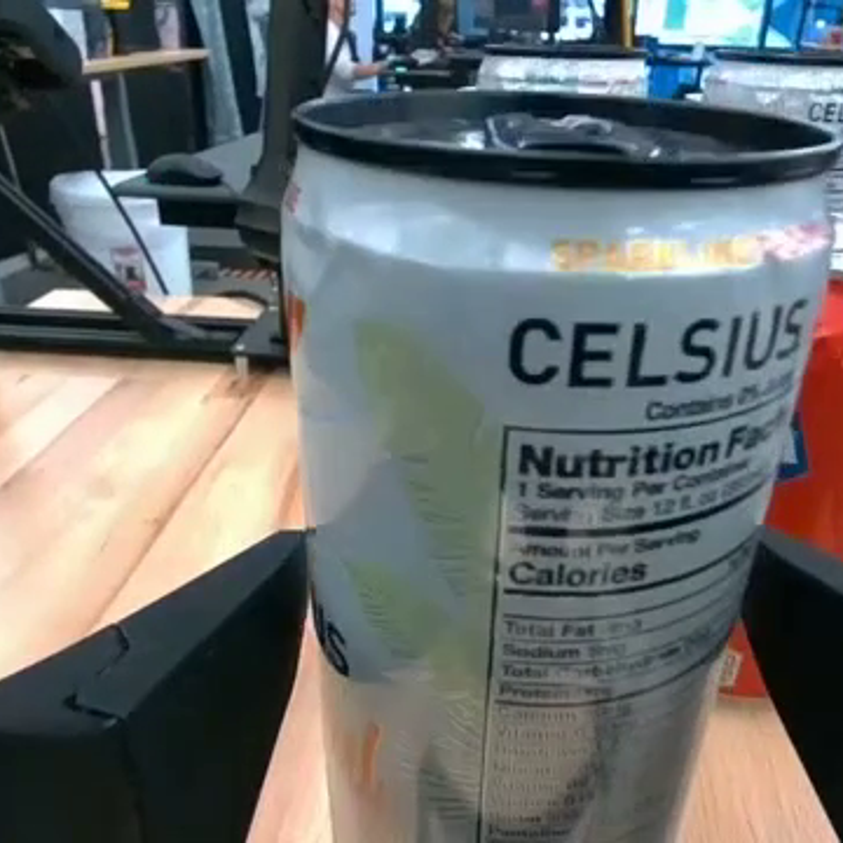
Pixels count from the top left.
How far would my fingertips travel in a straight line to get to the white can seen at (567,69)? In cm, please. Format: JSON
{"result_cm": 17.6}

